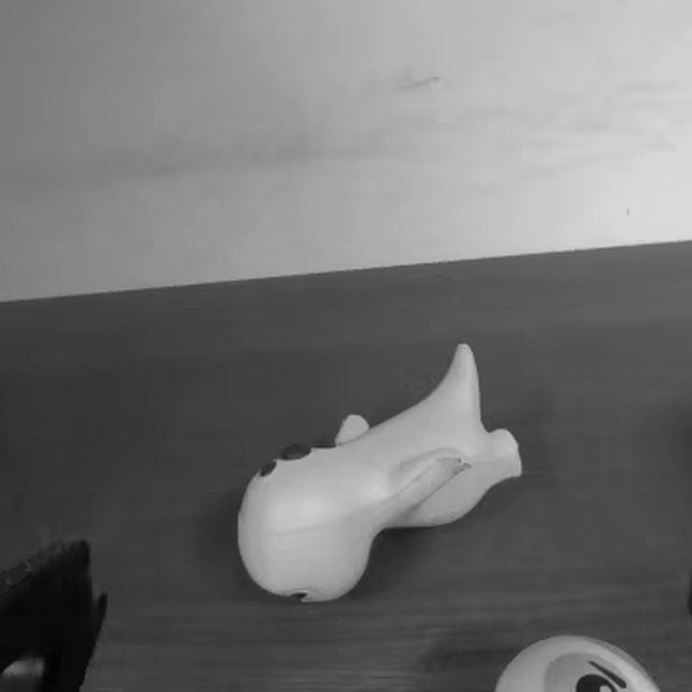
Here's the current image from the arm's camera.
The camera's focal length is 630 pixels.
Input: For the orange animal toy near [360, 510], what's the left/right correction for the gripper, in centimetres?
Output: 1.8 centimetres left, more or less.
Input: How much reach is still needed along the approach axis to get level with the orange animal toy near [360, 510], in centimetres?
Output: Roughly 14.4 centimetres.
